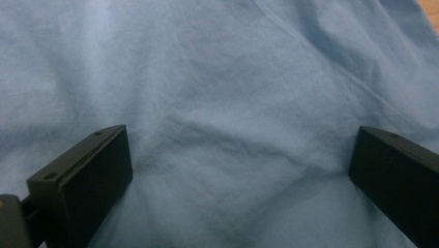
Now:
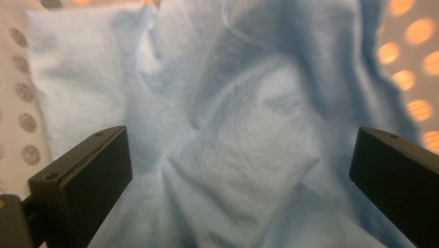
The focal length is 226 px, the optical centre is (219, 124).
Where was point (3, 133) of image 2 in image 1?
out of view
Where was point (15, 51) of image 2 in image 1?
out of view
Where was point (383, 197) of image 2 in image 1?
on the gripper
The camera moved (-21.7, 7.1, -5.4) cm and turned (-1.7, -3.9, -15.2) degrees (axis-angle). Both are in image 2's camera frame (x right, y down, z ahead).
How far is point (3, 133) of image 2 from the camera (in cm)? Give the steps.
In image 1: out of view, so can't triangulate
Depth ~ 9.3 cm
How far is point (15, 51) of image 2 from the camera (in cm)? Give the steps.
In image 1: out of view, so can't triangulate
Depth ~ 10.5 cm
